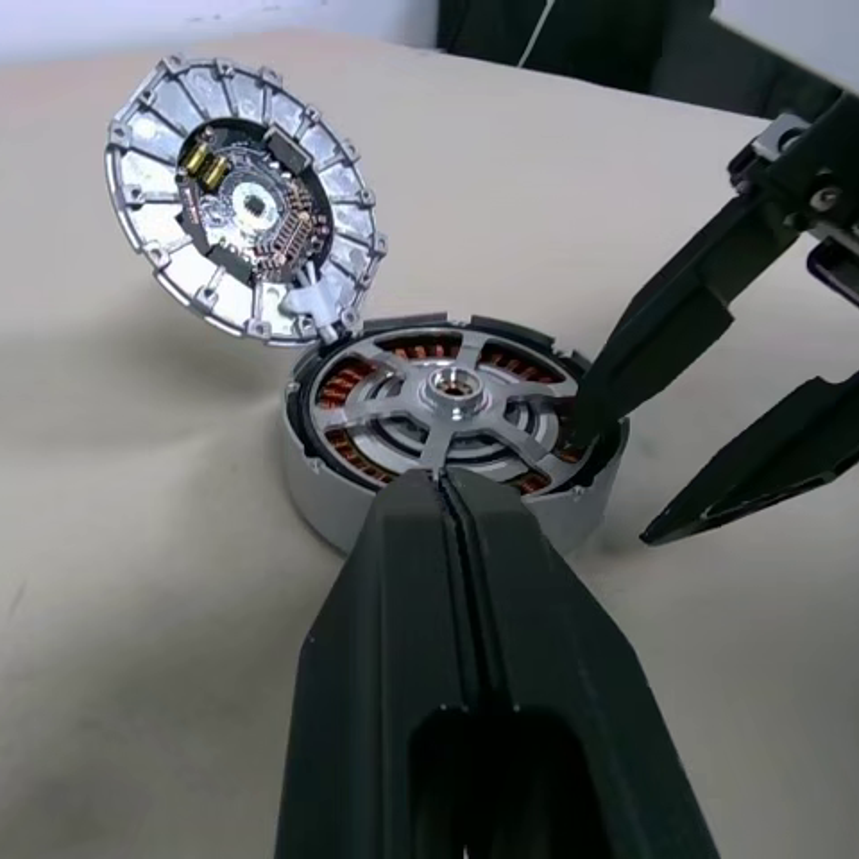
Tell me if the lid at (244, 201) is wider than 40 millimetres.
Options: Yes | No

Yes

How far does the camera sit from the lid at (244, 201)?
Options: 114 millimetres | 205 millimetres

205 millimetres

